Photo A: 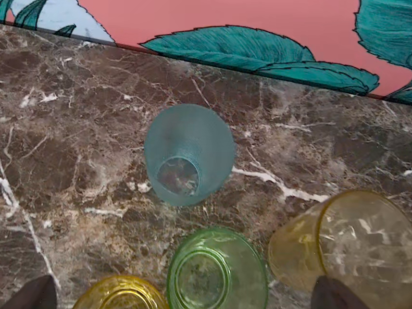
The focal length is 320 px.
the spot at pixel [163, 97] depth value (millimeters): 414
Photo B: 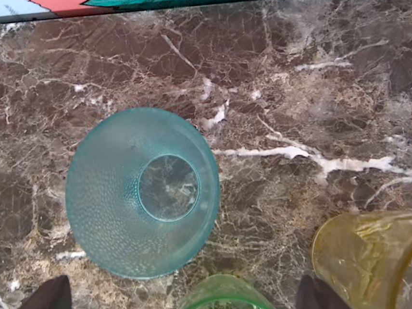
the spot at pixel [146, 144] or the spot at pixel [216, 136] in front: spot at pixel [146, 144]
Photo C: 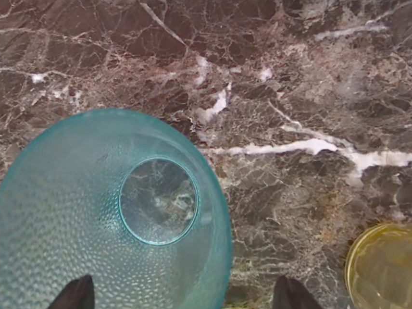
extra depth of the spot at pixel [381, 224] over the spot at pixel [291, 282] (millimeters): 125
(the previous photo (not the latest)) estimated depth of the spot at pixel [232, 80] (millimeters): 286
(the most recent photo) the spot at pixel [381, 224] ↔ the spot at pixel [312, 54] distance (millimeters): 109
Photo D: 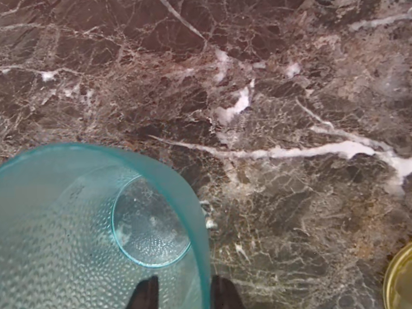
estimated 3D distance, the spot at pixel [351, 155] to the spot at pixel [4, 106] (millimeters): 225
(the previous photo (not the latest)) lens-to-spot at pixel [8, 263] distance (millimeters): 107
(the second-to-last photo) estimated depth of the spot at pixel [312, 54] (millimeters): 220
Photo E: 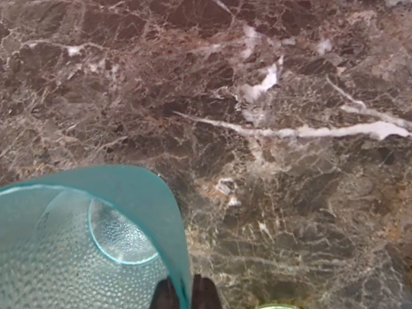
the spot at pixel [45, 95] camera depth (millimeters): 212
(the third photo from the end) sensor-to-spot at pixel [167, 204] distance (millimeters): 218
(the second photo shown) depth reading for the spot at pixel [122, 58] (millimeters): 288
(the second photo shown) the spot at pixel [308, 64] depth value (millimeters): 286
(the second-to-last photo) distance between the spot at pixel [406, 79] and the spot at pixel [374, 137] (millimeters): 37
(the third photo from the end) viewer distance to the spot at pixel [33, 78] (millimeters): 219
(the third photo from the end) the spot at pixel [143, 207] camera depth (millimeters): 218
